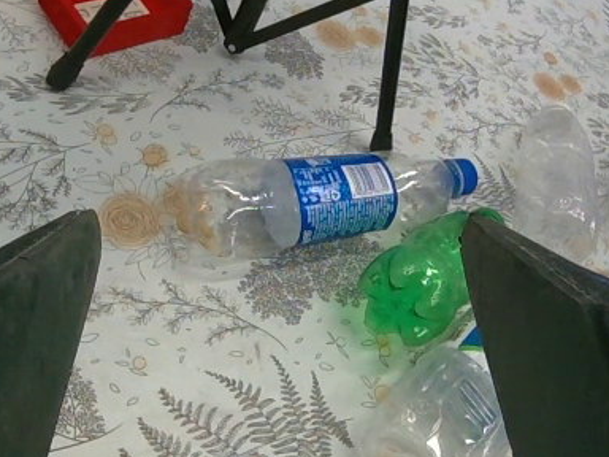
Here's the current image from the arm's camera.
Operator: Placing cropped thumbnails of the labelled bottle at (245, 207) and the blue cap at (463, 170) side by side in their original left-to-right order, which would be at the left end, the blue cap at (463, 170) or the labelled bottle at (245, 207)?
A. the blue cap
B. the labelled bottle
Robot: B.
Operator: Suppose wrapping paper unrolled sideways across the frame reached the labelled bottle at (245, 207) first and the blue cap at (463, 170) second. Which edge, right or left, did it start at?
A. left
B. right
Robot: A.
